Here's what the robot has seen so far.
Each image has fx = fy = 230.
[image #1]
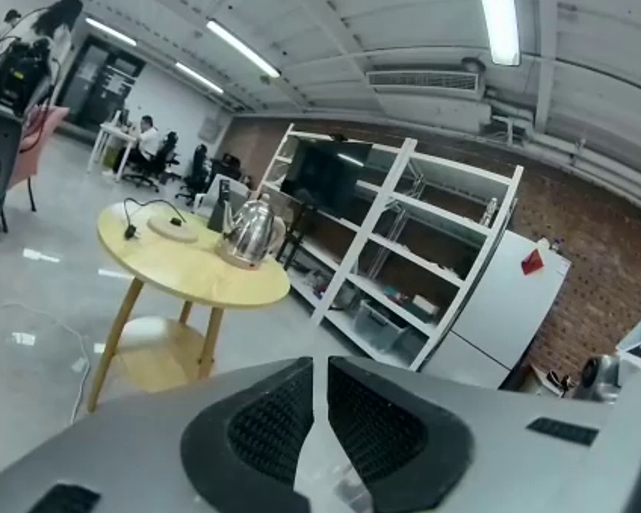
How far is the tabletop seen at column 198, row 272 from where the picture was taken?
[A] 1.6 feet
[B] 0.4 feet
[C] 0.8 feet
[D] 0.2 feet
A
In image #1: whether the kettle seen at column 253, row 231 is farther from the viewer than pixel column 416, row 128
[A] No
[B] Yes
A
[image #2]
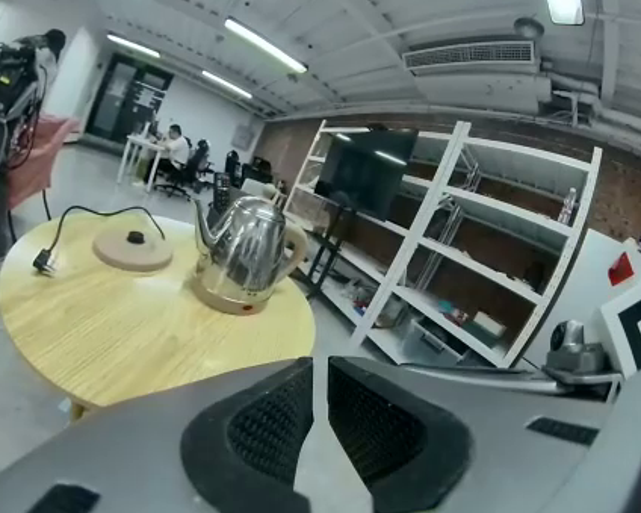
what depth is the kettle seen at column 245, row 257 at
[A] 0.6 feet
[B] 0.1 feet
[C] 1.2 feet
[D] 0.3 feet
C
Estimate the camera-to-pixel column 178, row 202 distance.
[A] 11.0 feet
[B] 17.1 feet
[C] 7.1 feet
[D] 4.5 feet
A
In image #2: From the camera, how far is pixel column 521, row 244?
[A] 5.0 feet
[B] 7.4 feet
A
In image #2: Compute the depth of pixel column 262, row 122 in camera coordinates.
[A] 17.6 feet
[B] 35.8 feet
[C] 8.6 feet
A
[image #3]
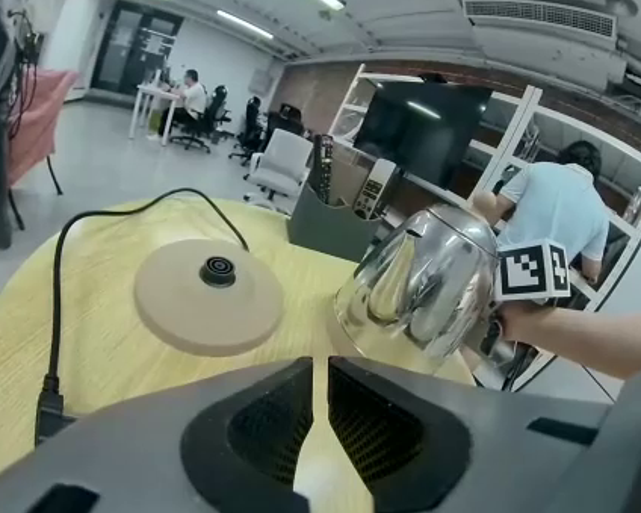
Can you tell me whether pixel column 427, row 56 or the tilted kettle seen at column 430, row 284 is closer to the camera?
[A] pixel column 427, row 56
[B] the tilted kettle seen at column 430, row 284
B
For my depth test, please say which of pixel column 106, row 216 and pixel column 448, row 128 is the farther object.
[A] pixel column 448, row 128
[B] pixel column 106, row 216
A
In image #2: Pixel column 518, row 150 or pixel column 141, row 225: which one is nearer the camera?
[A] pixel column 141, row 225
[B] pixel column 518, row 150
A
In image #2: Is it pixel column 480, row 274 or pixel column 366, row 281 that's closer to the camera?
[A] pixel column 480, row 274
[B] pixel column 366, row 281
A
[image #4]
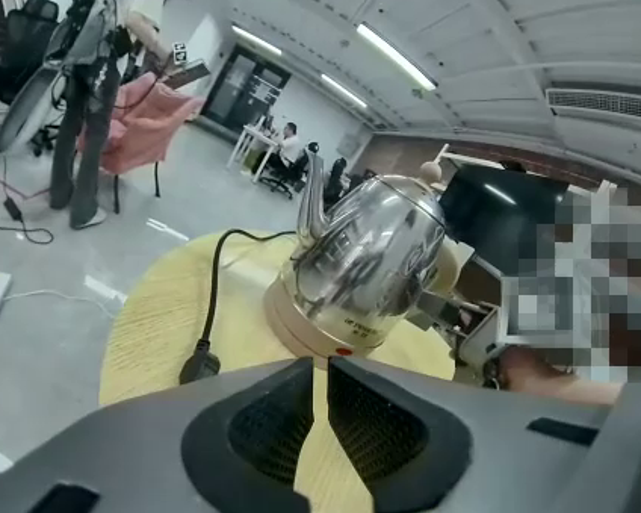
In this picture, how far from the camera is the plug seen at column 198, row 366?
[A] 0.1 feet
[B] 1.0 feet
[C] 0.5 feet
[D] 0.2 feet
C
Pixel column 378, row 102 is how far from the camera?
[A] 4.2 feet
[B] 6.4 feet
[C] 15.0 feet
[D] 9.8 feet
C
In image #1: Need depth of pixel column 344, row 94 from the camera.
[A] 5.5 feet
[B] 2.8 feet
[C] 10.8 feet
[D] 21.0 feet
C
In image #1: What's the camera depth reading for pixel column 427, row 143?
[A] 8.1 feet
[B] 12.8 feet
A
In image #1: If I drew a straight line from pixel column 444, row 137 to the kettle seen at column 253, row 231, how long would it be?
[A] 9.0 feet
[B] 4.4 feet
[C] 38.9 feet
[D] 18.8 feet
A
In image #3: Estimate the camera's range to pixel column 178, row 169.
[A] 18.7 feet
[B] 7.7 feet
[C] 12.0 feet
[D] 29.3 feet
B
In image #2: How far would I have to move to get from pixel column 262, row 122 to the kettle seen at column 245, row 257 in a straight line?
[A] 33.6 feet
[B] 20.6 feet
B
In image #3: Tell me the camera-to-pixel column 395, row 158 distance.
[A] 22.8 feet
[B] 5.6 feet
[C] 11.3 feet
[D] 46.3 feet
B
